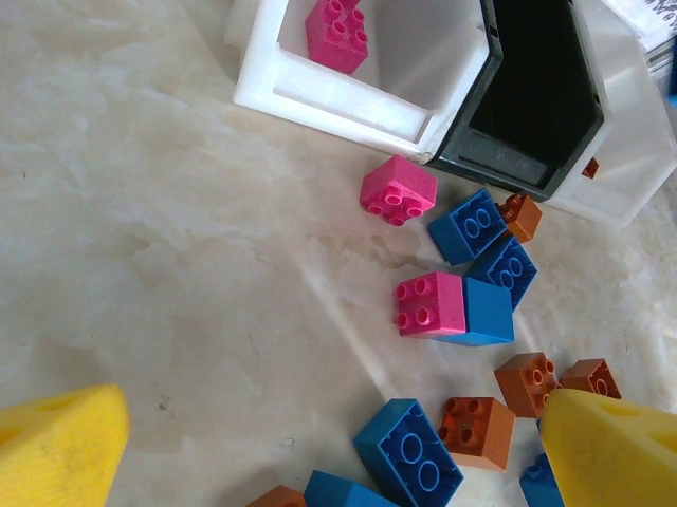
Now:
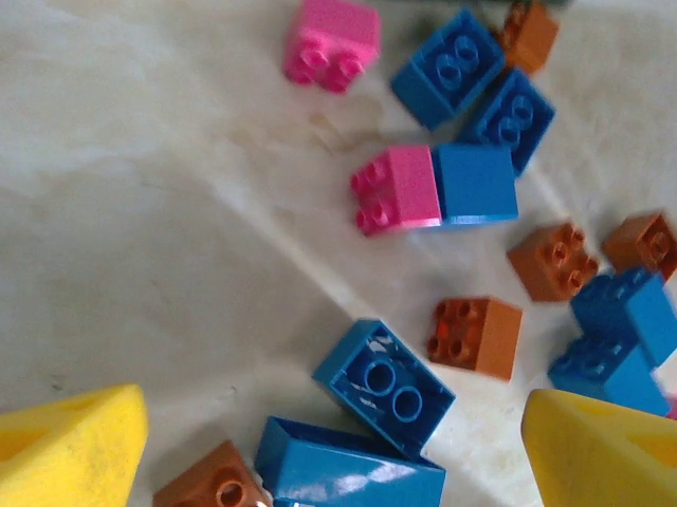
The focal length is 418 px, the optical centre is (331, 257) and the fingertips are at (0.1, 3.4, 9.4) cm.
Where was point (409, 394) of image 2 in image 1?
[431, 468]
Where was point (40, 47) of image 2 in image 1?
[209, 146]
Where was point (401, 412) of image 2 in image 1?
[424, 482]
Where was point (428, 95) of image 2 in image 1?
[458, 240]
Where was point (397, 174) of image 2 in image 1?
[440, 290]
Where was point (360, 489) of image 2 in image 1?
out of view
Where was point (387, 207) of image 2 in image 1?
[431, 313]
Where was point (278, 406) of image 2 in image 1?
[322, 462]
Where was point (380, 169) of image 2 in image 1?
[429, 284]
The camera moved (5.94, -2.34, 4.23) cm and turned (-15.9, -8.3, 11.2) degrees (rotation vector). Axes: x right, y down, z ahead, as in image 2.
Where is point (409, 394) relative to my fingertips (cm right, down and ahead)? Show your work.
Match in image 1: (431, 468)
Lens distortion: small
With the camera's turn undone = (431, 468) rotated by (15.9, 8.3, -11.2) degrees = (513, 317)
Disparity in x = 513 - 409 = 104 px
Pixels from centre = 513 - 331 = 182 px
Depth = (focal length * move right - pixels from centre * move ahead) / disparity = (418 * 5.94 - 182 * 4.23) / 104 = (2482.92 - 769.86) / 104 = 1713.06 / 104 = 16.5 cm
Right of the camera = (x - centre x) * depth / focal length = (409 - 331) * 16.5 / 418 = 3.1 cm
Down from the camera = (y - centre y) * depth / focal length = (394 - 257) * 16.5 / 418 = 5.4 cm
Offset = (right, down, depth) - fingertips = (3.1, 5.4, 16.5) - (0.1, 3.4, 9.4) = (3.0, 2.0, 7.1) cm
Would closing now pinch that exact spot? no
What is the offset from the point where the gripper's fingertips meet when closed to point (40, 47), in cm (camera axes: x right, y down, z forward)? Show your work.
Match in image 1: (209, 146)
Lens distortion: small
With the camera's turn undone = (209, 146) rotated by (15.9, 8.3, -11.2) degrees = (230, 39)
Disparity in x = 230 - 40 = 190 px
Pixels from centre = 230 - 331 = -101 px
Depth = (focal length * move right - pixels from centre * move ahead) / disparity = (418 * 5.94 - (-101) * 4.23) / 190 = (2482.92 - (-427.23)) / 190 = 2910.15 / 190 = 15.3 cm
Right of the camera ≈ -10.8 cm
Down from the camera ≈ -7.8 cm
Offset = (right, down, depth) - fingertips = (-10.8, -7.8, 15.3) - (0.1, 3.4, 9.4) = (-10.9, -11.2, 5.9) cm
Would closing now pinch that exact spot? no
